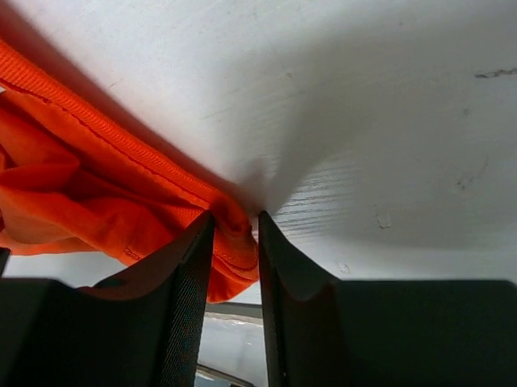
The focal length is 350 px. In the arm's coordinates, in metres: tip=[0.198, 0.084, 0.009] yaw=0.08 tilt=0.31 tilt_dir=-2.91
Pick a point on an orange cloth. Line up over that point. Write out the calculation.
Orange cloth: pixel (54, 191)
Where the gripper would land: (235, 217)
Gap right in the picture ≈ -0.075 m
Gap up in the picture ≈ 0.009 m
Picture right, in the arm's axes = (cos(yaw), sin(yaw)) = (cos(0.08), sin(0.08)) = (0.997, 0.080)
Picture up, in the arm's axes = (-sin(yaw), cos(yaw)) = (-0.080, 0.997)
Move = gap right · picture right + gap up · picture up = -0.075 · (0.997, 0.080) + 0.009 · (-0.080, 0.997) = (-0.075, 0.003) m
New position = tip + move = (0.198, 0.084) + (-0.075, 0.003) = (0.123, 0.087) m
Length of the move = √((-0.075)² + 0.003²) = 0.075 m
Lined up to begin with (within 0.02 m)? 0.075 ≥ 0.02, so no
